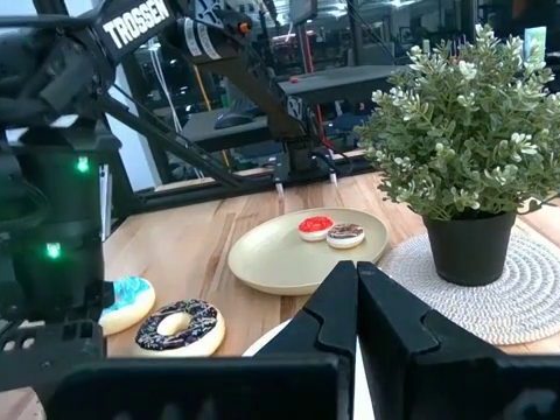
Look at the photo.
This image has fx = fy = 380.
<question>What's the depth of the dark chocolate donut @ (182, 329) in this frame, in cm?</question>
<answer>36.0 cm</answer>
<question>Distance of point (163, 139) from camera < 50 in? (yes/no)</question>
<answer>yes</answer>
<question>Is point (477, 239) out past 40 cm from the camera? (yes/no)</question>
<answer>no</answer>
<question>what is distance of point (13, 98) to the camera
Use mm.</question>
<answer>247 mm</answer>
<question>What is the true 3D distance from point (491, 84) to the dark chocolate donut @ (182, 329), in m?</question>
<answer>0.337 m</answer>
